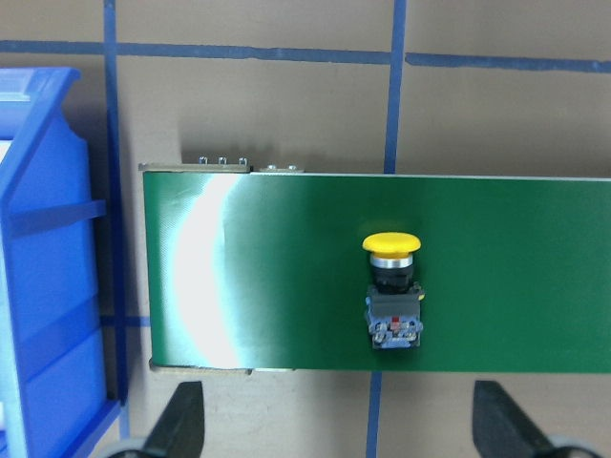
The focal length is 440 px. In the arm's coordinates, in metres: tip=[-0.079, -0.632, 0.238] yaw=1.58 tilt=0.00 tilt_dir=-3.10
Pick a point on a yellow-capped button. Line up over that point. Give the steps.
Yellow-capped button: at (389, 245)
Where the gripper would land: (326, 282)
Offset right in the image ≈ 0.044 m
Offset up in the image ≈ 0.029 m
Image right, in the arm's axes = (cos(yaw), sin(yaw)) = (cos(1.58), sin(1.58)) = (-0.009, 1.000)
Image up, in the arm's axes = (-sin(yaw), cos(yaw)) = (-1.000, -0.009)
Move = offset right × image right + offset up × image up = 0.044 × (-0.009, 1.000) + 0.029 × (-1.000, -0.009) = (-0.029, 0.044) m
Target = tip + move = (-0.079, -0.632) + (-0.029, 0.044) = (-0.108, -0.588) m
Distance to move = √((-0.029)² + 0.044²) = 0.053 m
Lined up before the move (within 0.02 m)? 0.053 ≥ 0.02, so no
